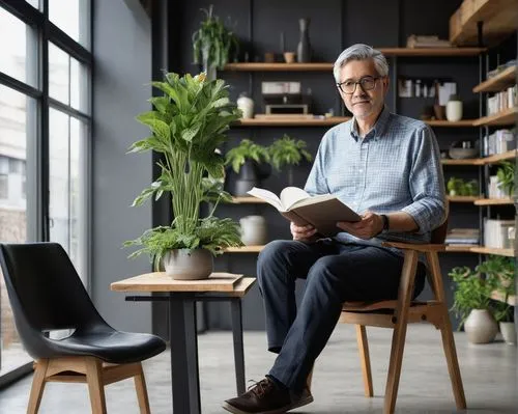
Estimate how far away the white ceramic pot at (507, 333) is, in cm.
621.5
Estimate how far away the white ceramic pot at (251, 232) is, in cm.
691.0
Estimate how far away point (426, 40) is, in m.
7.04
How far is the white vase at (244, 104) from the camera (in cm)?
695.7
